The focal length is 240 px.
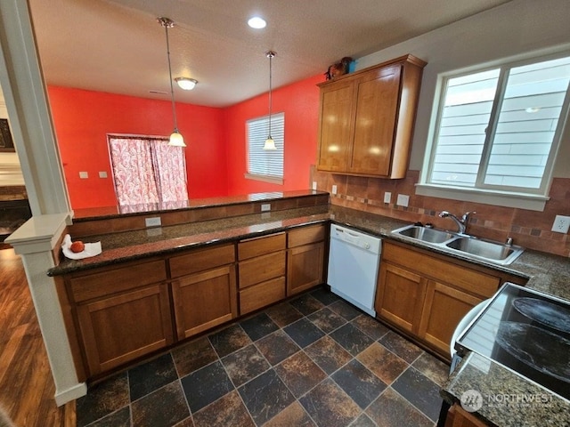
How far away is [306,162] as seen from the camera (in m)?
3.56

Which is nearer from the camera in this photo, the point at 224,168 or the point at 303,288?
the point at 303,288

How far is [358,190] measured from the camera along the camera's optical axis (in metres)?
2.89

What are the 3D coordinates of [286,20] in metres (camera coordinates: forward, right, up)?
(1.93, 0.01, 1.53)

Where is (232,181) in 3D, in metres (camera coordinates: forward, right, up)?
(5.84, -1.26, 0.75)

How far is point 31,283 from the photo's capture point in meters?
1.32

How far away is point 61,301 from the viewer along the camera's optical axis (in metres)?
1.41

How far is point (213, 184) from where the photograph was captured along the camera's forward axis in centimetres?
584

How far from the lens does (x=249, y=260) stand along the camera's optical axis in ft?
6.87

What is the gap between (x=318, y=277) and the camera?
106 inches

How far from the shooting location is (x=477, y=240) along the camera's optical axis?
1.97 metres

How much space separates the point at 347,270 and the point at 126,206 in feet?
7.12

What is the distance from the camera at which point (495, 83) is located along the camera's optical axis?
6.22 ft

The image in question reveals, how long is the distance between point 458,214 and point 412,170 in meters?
0.57

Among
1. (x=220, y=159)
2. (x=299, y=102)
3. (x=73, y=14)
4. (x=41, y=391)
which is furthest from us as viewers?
(x=220, y=159)

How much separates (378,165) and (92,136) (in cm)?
477

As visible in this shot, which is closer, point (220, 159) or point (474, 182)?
point (474, 182)

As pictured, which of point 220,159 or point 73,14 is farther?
point 220,159

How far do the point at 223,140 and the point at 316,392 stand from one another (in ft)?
17.4

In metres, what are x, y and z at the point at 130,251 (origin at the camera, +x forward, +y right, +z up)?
(1.60, -1.01, -0.25)

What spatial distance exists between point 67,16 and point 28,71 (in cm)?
87

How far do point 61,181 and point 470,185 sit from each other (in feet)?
10.2

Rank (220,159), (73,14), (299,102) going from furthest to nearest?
(220,159)
(299,102)
(73,14)
